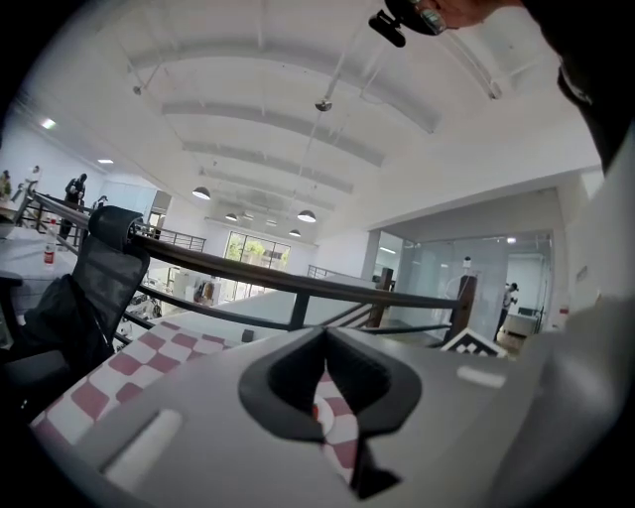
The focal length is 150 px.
In this image, the depth of pixel 326,203 is roughly five hundred two centimetres.
Pixel 366,266 has a depth from the camera of three hundred fifty-five centimetres.
Going straight from pixel 326,203 to pixel 274,149 covers two hundred forty-five centimetres.
Between pixel 220,170 and pixel 196,242, the one that lies farther from the camera is pixel 196,242.
